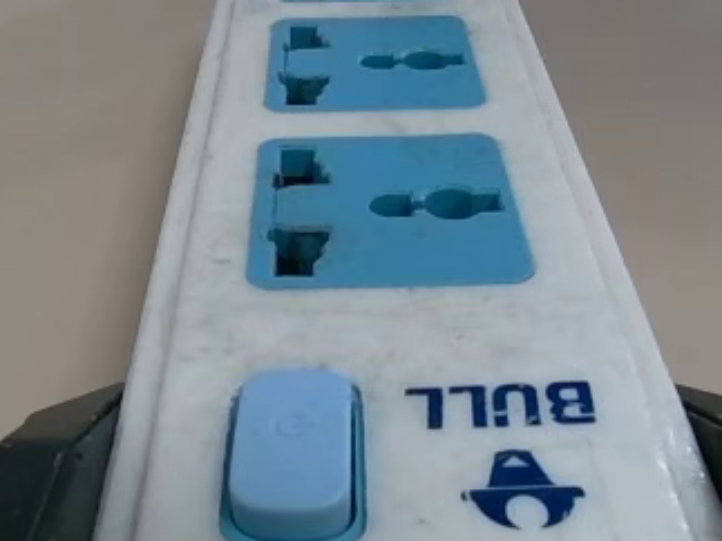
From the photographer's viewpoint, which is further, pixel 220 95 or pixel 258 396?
pixel 220 95

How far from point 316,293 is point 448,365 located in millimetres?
18

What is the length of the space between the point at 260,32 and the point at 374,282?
0.249 feet

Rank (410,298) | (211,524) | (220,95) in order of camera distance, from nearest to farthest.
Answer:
(211,524) → (410,298) → (220,95)

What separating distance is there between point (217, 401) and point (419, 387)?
0.77 inches

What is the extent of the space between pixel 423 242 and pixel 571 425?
0.032 meters

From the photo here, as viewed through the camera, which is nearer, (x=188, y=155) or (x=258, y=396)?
(x=258, y=396)

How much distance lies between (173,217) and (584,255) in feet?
0.167

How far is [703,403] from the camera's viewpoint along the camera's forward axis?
88 millimetres

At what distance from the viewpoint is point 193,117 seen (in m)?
0.134

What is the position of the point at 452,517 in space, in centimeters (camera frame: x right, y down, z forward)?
(0.8, 2.1, 7.4)

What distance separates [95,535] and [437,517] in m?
0.029

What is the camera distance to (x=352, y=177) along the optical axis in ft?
0.385

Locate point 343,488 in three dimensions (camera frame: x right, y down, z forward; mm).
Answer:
(-2, 18, 72)

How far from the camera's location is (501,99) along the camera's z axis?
5.37 inches

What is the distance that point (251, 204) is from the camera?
113 mm

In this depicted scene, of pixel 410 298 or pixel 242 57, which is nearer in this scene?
pixel 410 298

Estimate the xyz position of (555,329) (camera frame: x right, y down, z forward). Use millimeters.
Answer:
(20, 6, 93)

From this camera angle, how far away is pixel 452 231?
0.108 metres

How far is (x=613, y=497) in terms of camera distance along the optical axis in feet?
0.249

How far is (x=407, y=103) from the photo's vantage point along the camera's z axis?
5.29 inches

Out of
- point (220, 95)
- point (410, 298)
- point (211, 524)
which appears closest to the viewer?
point (211, 524)

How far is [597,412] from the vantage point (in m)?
0.083
